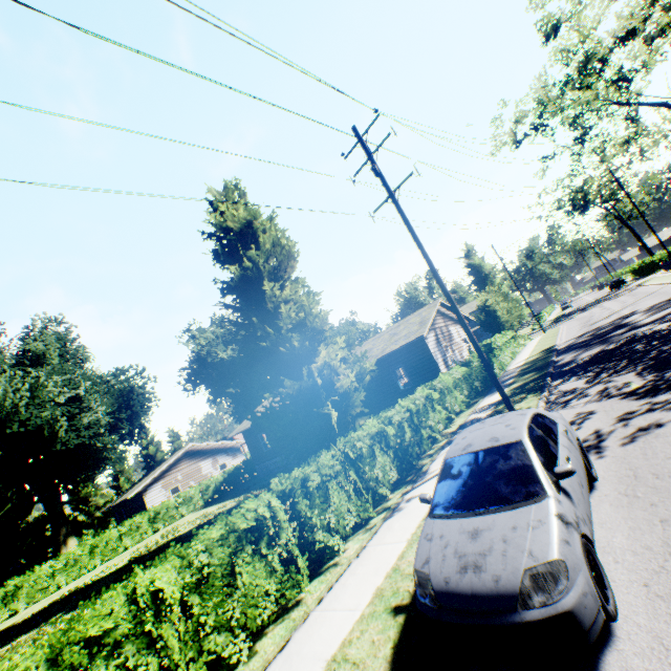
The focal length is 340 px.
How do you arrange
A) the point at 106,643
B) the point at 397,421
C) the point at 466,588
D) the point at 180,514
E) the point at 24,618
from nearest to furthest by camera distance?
the point at 466,588 → the point at 106,643 → the point at 397,421 → the point at 24,618 → the point at 180,514

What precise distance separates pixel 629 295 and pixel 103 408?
55363 mm

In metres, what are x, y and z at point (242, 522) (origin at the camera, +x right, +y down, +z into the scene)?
(-1.76, 3.56, 6.38)

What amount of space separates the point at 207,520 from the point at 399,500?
1735 centimetres

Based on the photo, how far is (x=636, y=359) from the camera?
1177 cm

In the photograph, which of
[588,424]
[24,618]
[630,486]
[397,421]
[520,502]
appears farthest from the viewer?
[24,618]

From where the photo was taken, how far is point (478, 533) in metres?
3.94

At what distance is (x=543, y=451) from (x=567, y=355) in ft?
55.8

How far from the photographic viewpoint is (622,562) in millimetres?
3984

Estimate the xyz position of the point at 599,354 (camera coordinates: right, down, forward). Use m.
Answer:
(11.93, 0.88, 15.18)

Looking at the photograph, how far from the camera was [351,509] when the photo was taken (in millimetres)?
8234

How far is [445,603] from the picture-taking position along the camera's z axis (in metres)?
3.56

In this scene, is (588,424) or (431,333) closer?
(588,424)

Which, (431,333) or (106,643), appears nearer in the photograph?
(106,643)

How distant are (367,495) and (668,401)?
24.5 feet

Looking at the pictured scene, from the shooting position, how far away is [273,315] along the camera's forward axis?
22891mm

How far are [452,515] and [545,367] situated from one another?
16.2 m

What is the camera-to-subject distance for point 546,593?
3145 millimetres

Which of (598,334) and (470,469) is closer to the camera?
(470,469)

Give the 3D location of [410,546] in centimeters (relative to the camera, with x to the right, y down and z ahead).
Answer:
(142, 400, 636)

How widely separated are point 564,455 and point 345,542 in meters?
5.58

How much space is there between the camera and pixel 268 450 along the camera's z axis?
2975cm

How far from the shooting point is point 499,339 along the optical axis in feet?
86.6
